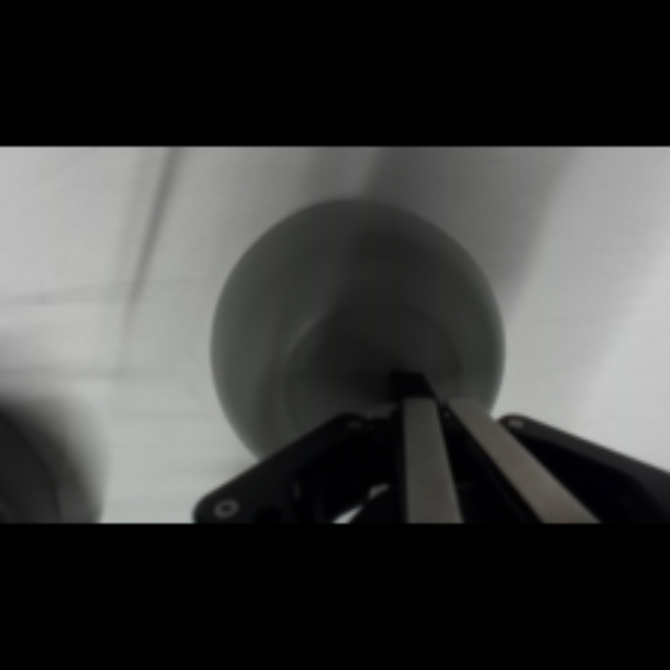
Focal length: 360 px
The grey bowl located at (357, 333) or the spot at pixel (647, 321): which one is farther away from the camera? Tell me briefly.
The spot at pixel (647, 321) lies farther out.
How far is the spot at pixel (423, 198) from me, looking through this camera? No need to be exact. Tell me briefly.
It's 21 cm away.
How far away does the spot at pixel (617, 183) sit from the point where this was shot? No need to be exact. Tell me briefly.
Maybe 22 cm.
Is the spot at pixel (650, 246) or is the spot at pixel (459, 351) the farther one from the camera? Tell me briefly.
The more distant is the spot at pixel (650, 246).
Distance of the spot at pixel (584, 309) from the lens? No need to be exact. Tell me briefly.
Looks like 23 cm.
